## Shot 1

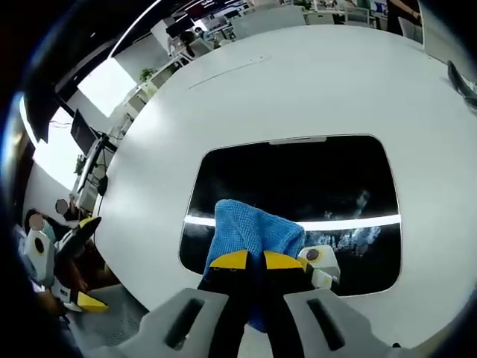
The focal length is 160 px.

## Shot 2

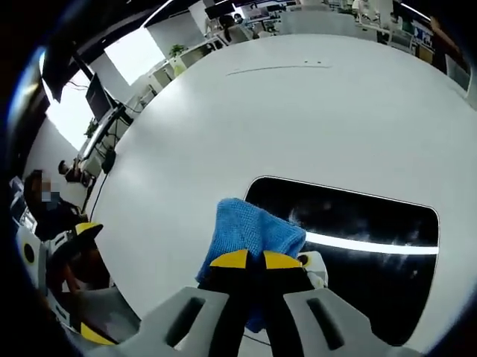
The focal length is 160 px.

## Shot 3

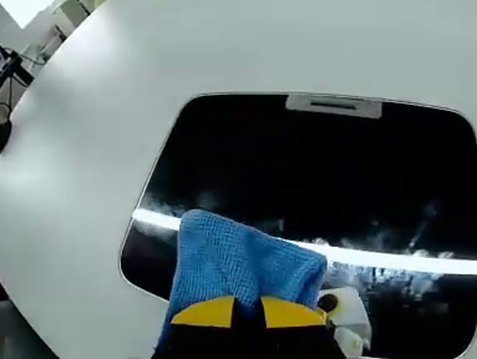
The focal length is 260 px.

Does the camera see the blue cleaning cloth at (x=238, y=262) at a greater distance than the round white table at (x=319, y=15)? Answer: no
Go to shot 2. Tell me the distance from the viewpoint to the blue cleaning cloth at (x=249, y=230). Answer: 4.6 inches
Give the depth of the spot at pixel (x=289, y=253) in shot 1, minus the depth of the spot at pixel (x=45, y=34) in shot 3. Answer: -120.1 inches
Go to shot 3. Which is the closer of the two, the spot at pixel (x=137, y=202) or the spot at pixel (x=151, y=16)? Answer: the spot at pixel (x=137, y=202)
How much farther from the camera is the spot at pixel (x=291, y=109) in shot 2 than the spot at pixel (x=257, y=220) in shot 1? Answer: 3.9 inches
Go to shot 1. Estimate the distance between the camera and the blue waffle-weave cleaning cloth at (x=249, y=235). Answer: 4.5 inches
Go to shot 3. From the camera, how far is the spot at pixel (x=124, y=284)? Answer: 6.5 inches
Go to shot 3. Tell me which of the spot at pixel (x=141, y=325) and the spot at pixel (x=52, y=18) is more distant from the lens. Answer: the spot at pixel (x=52, y=18)
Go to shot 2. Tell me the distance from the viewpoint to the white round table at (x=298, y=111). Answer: 8.3 inches
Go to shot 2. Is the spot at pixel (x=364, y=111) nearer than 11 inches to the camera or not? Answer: yes
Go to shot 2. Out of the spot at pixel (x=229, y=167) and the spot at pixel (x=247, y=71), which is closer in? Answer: the spot at pixel (x=229, y=167)
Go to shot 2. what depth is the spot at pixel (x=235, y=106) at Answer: 10.8 inches
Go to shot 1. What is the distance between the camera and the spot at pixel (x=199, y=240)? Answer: 6.3 inches
